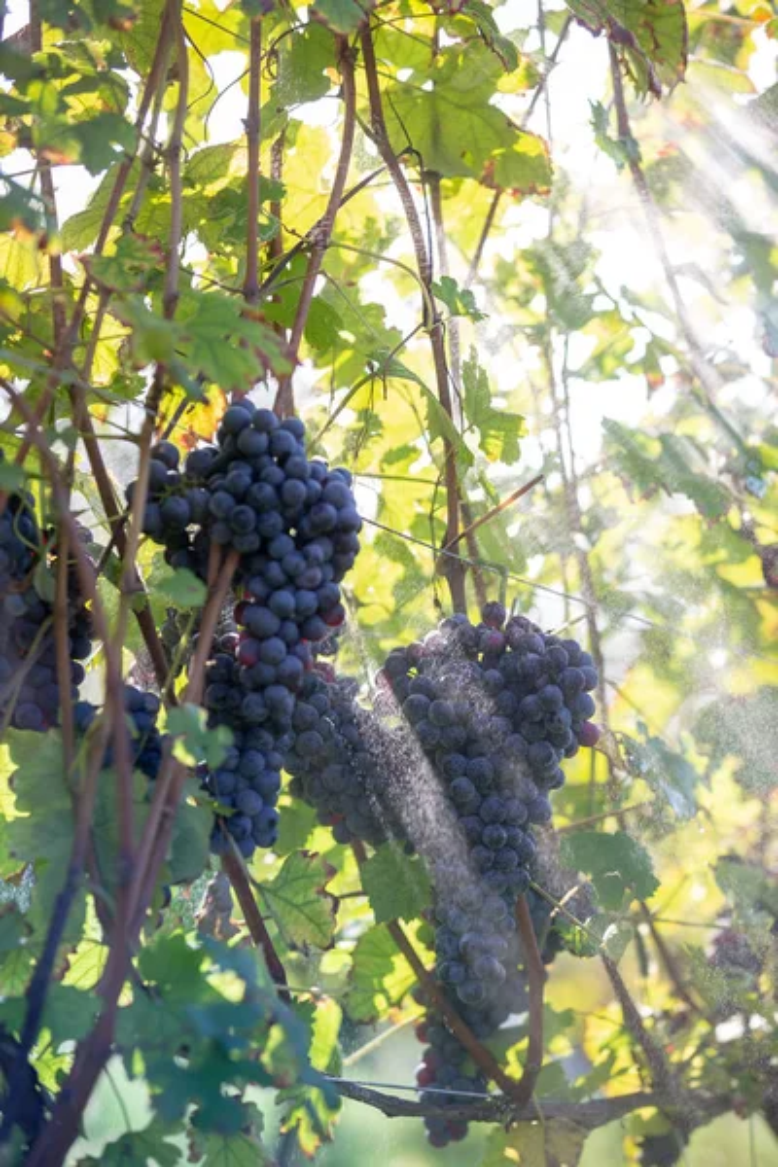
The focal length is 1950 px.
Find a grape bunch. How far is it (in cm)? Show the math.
Location: (491, 790)
Edges: (459, 1136), (502, 607)
Apparent size = √((502 - 459)² + (1136 - 607)²) = 531 px
Actual size ≈ 24.3 cm
Distance from the camera = focal length · actual size / apparent size = 1950 · 24.3 / 531 = 89.2 cm
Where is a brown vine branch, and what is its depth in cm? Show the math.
Location: (430, 325)
Edges: (366, 28), (465, 605)
Apparent size = √((465 - 366)² + (605 - 28)²) = 585 px
Actual size ≈ 30.3 cm
Distance from the camera = focal length · actual size / apparent size = 1950 · 30.3 / 585 = 101.0 cm
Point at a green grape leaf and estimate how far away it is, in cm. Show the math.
Location: (312, 1099)
Edges: (306, 1156), (327, 998)
Apparent size = √((327 - 306)² + (1156 - 998)²) = 159 px
Actual size ≈ 7.3 cm
Distance from the camera = focal length · actual size / apparent size = 1950 · 7.3 / 159 = 89.5 cm
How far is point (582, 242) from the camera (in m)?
1.31
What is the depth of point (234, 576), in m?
0.79
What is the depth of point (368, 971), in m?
1.03
